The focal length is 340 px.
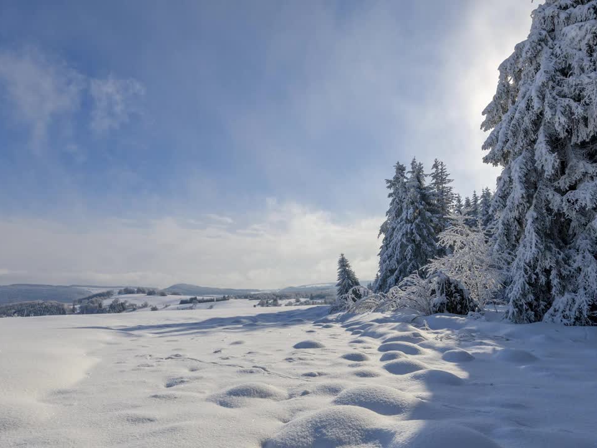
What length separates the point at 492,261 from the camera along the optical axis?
834 centimetres

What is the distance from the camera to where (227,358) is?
429 centimetres

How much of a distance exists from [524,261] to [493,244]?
4.11 feet

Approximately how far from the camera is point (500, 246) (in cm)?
783

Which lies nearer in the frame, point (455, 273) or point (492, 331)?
point (492, 331)

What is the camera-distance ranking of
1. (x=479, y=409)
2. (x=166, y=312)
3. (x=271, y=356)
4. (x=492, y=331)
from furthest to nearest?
1. (x=166, y=312)
2. (x=492, y=331)
3. (x=271, y=356)
4. (x=479, y=409)

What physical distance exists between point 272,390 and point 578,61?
314 inches

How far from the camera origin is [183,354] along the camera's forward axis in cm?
452

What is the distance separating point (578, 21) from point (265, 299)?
97.6 feet

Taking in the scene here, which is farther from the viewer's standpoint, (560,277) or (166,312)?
(166,312)

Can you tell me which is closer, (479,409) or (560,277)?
(479,409)

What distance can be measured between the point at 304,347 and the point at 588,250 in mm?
5439

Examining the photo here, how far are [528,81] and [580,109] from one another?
56.1 inches

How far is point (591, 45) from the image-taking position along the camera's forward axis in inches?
259

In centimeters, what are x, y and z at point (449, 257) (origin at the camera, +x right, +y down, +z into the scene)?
(409, 92, 951)

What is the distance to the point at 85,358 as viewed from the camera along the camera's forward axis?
4050 millimetres

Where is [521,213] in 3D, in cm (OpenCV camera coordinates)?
(452, -22, 717)

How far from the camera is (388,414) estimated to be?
7.19ft

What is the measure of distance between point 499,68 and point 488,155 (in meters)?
2.15

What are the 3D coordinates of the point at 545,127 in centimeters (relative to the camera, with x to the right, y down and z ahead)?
(481, -189, 690)

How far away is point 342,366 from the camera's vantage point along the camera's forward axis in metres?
3.75

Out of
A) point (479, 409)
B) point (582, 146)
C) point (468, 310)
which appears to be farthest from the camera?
point (468, 310)

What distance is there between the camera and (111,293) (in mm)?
43826
